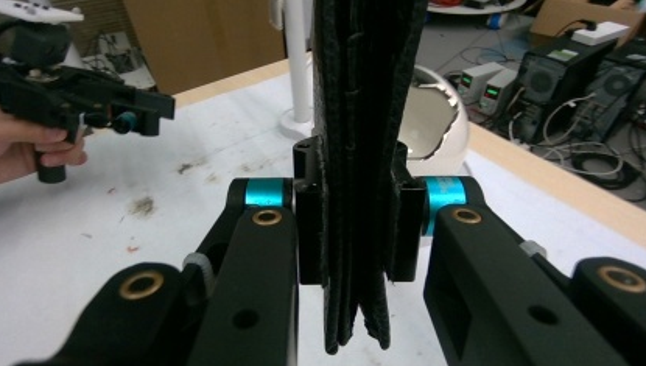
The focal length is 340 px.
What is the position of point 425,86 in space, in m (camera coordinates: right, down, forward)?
(0.081, -0.077, 0.269)

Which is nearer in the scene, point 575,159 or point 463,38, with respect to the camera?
point 575,159

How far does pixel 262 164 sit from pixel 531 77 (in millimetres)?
1314

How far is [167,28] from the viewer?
4.953 feet

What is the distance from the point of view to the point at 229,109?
48.2cm

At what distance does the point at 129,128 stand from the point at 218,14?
150.8 centimetres

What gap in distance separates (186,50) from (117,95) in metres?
1.462

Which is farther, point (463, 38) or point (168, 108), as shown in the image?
point (463, 38)

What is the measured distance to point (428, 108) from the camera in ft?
0.871

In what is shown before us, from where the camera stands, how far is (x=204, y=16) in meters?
1.551

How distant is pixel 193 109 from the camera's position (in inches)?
19.13

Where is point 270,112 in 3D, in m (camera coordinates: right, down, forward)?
(-0.074, -0.097, 0.470)

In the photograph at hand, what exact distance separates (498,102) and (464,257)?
1.661 metres

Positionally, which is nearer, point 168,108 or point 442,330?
point 442,330

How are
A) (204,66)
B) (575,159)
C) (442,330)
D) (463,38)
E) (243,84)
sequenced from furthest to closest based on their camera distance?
(463,38) > (204,66) > (575,159) > (243,84) > (442,330)

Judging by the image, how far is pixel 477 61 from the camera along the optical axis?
2.030m

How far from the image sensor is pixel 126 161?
402 millimetres

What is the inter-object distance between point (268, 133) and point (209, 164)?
0.282 feet

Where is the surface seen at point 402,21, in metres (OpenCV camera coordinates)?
(0.016, -0.032, 0.068)

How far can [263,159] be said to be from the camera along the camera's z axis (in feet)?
1.290

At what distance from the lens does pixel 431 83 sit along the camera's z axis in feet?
0.893

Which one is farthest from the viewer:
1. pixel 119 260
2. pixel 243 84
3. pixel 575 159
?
pixel 575 159

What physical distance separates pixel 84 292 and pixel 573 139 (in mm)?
1681
